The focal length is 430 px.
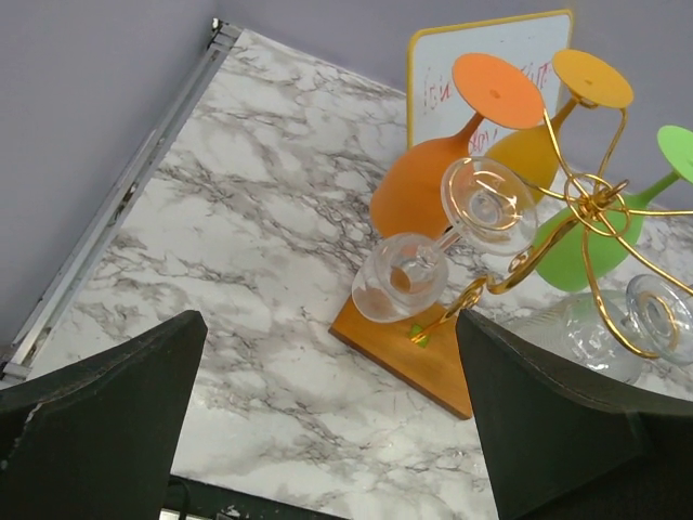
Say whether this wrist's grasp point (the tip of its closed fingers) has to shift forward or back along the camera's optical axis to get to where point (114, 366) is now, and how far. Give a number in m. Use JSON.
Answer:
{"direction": "back", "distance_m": 0.055}

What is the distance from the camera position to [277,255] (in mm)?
574

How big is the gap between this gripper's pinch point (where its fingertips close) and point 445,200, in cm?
13.6

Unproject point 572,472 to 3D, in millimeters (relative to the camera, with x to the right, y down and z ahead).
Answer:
(39, 37, 74)

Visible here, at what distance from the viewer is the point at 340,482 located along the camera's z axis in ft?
1.54

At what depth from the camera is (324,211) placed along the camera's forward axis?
0.63m

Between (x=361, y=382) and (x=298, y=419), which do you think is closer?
(x=298, y=419)

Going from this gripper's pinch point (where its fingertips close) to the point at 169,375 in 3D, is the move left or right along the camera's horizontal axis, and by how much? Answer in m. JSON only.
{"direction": "left", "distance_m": 0.045}

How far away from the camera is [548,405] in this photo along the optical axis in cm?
8.2

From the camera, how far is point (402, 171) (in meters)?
0.40

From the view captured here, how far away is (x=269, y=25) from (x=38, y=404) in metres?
0.83

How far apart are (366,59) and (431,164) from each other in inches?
19.48

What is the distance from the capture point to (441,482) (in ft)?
1.66

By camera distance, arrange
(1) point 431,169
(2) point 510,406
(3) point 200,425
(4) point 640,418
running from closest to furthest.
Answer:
(4) point 640,418
(2) point 510,406
(1) point 431,169
(3) point 200,425

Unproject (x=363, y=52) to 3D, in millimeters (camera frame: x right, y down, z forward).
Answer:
(24, -387, 769)

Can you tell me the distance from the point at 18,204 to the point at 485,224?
0.42 metres

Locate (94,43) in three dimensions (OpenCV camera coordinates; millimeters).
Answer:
(-263, -228, 432)

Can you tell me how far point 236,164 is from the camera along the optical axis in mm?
620

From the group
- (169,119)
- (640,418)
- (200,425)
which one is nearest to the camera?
(640,418)

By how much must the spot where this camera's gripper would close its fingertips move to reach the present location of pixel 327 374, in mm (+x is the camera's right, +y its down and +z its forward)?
(-21, 115, 373)

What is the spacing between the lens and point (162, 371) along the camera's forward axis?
11.6 centimetres

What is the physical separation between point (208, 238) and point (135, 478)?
1.574ft

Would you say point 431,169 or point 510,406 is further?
point 431,169

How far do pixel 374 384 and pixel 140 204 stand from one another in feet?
1.24

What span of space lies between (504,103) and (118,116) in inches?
18.28

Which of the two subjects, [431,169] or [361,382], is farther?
[361,382]

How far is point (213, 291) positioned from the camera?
0.52 meters
